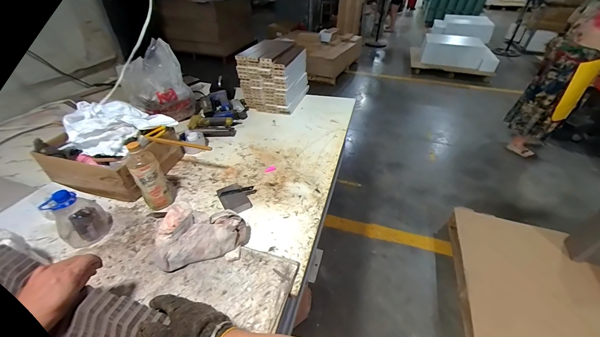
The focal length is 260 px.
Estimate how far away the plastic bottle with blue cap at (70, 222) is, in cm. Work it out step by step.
Edge pixels: (55, 191), (98, 241)
Real span ≈ 16.8 cm
Span in the image = √((98 - 55)² + (241 - 191)²) = 66 px
Depth = focal length · real span / span in the image = 260 · 16.8 / 66 = 66.2 cm
